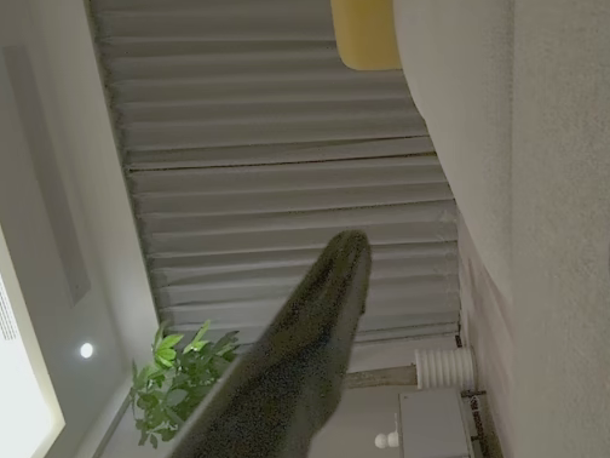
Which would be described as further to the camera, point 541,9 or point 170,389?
point 170,389

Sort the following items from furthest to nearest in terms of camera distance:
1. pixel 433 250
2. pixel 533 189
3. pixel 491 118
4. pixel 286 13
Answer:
pixel 433 250 > pixel 286 13 > pixel 491 118 > pixel 533 189

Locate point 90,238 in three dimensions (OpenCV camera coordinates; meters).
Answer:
(-1.276, 0.049, 4.229)

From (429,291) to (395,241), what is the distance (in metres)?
0.445

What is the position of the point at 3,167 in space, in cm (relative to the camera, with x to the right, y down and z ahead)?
(-145.6, -31.4, 349.4)

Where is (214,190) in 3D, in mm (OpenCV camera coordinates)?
(-537, -244, 4078)

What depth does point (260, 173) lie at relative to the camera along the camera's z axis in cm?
399.9

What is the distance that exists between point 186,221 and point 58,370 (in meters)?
1.075

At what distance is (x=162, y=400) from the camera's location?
3.588 meters

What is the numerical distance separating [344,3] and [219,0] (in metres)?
1.082

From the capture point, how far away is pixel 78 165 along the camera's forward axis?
406.1cm

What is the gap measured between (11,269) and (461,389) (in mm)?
2359

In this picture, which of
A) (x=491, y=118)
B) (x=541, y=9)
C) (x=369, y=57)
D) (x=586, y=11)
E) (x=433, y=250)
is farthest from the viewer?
(x=433, y=250)

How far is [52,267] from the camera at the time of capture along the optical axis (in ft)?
12.695

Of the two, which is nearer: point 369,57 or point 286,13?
point 369,57

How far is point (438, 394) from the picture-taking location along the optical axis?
3.190m

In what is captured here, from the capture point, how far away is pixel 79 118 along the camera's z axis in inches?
155.73

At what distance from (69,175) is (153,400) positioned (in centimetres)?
143.6

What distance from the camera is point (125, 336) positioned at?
176.27 inches

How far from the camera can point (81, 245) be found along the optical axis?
4160 millimetres

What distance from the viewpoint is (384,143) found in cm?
382.9

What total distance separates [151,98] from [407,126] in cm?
151.5

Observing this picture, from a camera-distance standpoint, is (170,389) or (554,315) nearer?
(554,315)
